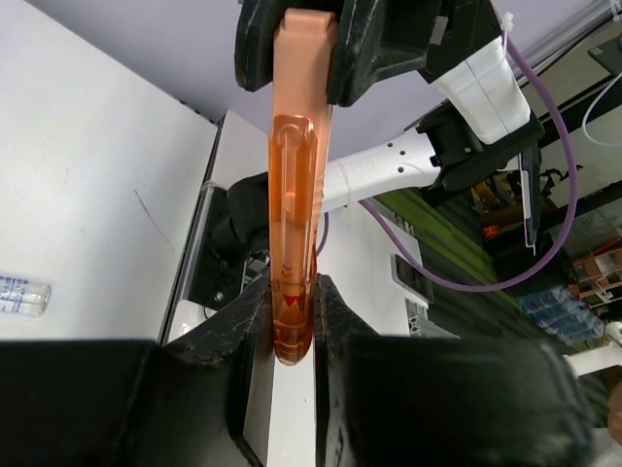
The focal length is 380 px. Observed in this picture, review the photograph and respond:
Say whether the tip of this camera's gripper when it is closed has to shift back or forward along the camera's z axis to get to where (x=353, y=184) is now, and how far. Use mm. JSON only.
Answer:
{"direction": "forward", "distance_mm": 305}

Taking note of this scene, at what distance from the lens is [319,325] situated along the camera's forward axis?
0.304 feet

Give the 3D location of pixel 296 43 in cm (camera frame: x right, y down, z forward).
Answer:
(-0.3, -3.9, 7.6)

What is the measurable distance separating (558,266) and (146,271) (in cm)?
406.5

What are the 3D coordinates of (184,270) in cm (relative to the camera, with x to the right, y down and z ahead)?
(-16.8, 4.5, 50.4)

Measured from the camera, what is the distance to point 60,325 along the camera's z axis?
0.381 meters

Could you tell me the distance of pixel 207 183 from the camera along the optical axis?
600 mm

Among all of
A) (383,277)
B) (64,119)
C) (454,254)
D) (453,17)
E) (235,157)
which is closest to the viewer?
(453,17)

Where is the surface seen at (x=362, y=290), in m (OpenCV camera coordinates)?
(0.103, 0.106, 0.756)

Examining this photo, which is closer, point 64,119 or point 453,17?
point 453,17

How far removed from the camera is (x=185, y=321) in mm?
470

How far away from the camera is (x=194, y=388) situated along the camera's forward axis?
0.157ft

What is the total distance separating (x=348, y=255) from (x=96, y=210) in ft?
1.526

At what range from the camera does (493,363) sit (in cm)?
3.3

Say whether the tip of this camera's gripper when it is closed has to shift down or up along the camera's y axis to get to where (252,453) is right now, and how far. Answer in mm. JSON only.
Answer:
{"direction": "down", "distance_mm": 35}

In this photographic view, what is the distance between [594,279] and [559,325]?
57.8cm

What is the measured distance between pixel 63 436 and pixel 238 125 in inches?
28.87

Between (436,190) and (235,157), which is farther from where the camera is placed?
(436,190)

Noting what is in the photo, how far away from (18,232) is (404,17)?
17.09 inches

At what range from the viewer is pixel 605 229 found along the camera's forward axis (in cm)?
366.3

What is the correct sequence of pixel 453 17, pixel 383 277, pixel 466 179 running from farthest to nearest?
pixel 383 277 → pixel 466 179 → pixel 453 17

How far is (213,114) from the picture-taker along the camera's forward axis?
71.6 cm

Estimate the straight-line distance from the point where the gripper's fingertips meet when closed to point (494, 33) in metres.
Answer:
0.233

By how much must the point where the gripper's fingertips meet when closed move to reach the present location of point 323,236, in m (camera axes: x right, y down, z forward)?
(0.029, -0.017, 0.580)

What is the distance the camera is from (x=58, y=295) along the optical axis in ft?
1.286

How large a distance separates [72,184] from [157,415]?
19.58 inches

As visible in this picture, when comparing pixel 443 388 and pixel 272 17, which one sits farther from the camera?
pixel 272 17
